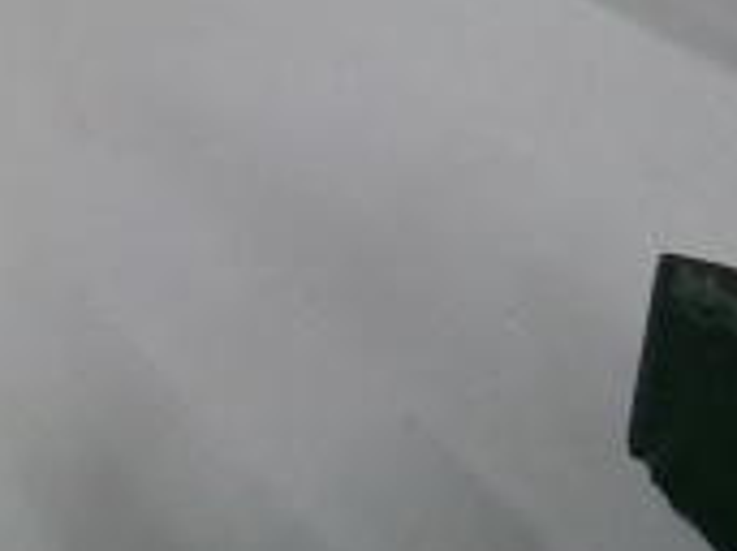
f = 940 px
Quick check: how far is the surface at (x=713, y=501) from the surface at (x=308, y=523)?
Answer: approximately 5.3cm
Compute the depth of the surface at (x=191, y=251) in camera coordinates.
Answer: approximately 15.0cm
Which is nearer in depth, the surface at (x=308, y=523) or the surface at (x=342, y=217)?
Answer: the surface at (x=308, y=523)
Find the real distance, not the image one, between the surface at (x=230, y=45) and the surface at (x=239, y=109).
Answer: approximately 1.8cm
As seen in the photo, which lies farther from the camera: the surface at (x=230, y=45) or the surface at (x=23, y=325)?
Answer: the surface at (x=230, y=45)
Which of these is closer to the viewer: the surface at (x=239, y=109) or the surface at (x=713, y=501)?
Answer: the surface at (x=713, y=501)
